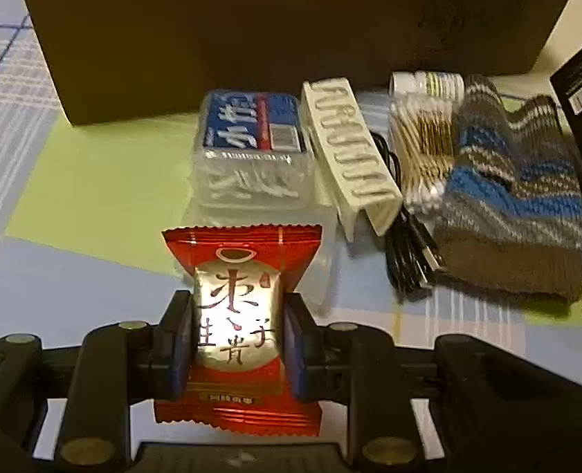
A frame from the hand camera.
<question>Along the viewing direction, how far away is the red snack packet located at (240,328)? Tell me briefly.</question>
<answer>142 millimeters or so.</answer>
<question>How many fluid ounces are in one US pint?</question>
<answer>16 fluid ounces</answer>
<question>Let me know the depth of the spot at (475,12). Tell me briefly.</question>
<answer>It's about 289 millimeters away.</answer>
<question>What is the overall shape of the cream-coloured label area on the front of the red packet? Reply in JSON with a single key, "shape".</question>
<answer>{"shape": "roughly oval"}</answer>
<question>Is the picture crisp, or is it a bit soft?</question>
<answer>A bit soft</answer>
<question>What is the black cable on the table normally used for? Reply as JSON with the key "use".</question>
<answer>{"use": "carrying power or data between devices"}</answer>
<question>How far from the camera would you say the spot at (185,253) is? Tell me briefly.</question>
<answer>153 millimeters.</answer>
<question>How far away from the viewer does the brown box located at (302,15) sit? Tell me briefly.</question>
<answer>About 264 millimeters from the camera.</answer>
